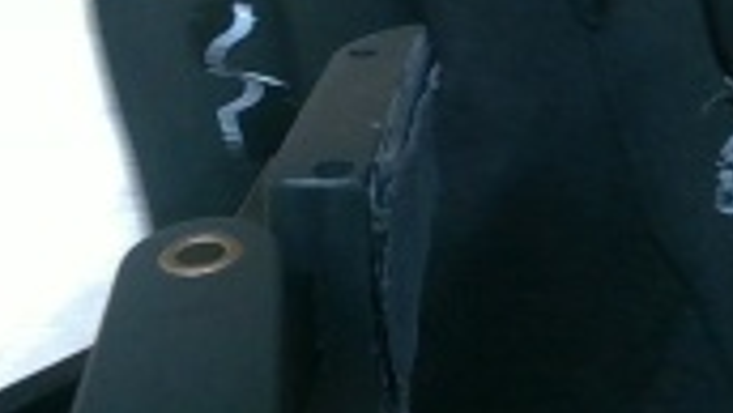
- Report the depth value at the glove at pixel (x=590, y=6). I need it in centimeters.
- around 16.3 cm
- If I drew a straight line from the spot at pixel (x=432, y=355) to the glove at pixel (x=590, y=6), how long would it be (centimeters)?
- around 7.0 cm
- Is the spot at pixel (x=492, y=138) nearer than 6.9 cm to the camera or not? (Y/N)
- N
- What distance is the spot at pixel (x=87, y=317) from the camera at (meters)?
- around 0.147 m
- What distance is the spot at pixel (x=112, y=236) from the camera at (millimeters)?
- around 151 mm
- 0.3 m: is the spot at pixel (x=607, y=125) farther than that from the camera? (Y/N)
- N
